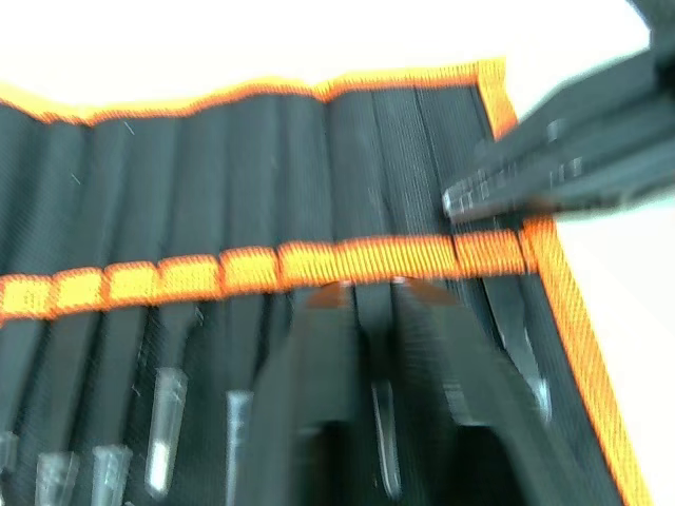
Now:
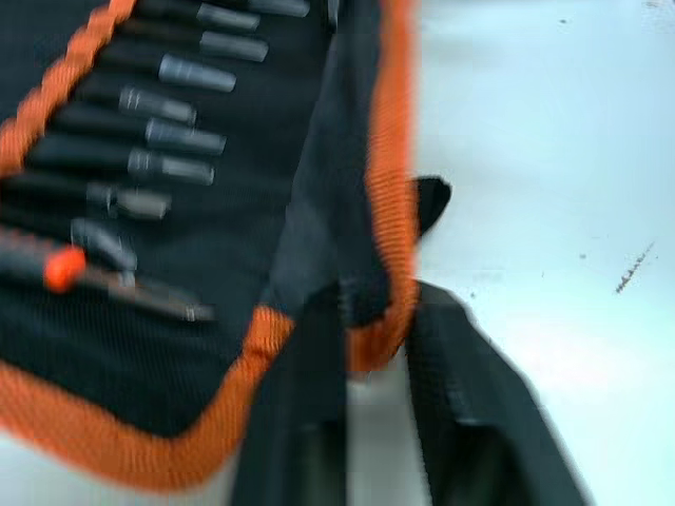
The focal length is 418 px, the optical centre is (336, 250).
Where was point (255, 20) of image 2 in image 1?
out of view
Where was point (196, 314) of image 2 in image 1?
out of view
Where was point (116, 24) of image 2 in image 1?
out of view
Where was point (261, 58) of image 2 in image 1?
out of view
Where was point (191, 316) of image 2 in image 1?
out of view
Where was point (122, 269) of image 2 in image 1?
out of view
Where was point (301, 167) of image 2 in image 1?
out of view
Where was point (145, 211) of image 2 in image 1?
out of view
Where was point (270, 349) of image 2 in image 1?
out of view
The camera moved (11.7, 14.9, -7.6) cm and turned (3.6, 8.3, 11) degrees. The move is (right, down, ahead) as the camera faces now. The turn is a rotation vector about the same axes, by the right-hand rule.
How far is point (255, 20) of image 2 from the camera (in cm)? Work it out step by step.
Match in image 1: out of view, so can't triangulate
Estimated depth ≈ 15.9 cm
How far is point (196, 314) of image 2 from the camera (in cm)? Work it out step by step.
Match in image 1: out of view, so can't triangulate
Estimated depth ≈ 9.6 cm
